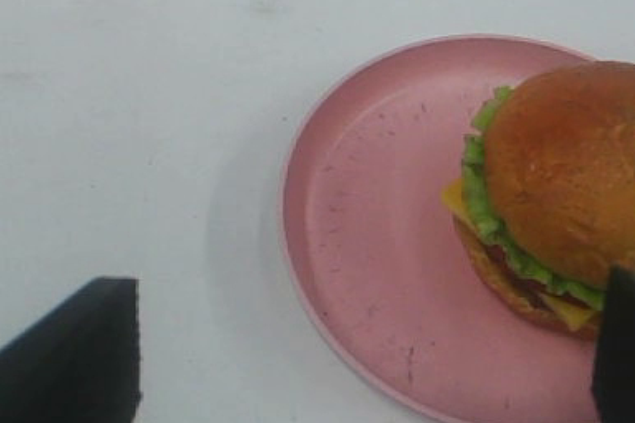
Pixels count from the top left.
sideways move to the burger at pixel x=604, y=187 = right 9.2 centimeters
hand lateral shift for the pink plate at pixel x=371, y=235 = right 0.7 centimeters
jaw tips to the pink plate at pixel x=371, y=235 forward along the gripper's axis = 24.8 centimeters
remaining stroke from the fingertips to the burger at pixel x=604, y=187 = 17.6 centimeters
